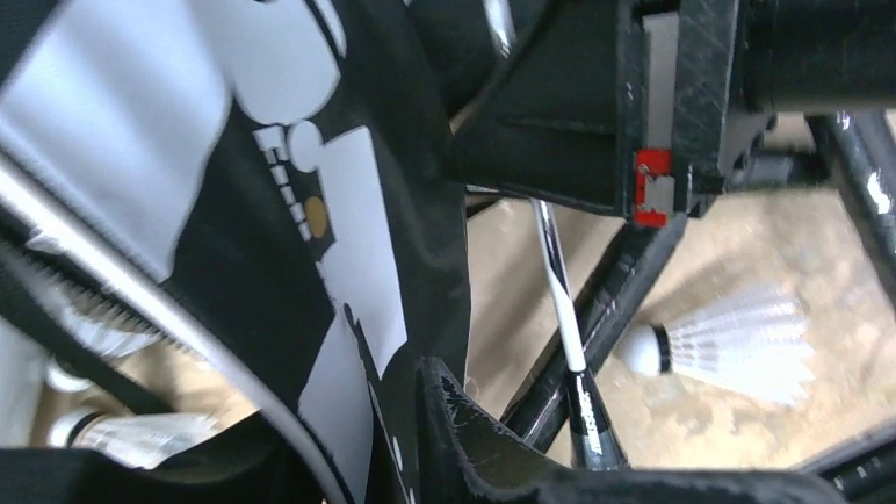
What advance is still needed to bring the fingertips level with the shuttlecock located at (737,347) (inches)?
2.2
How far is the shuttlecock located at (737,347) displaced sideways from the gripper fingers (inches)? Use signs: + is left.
-6.5
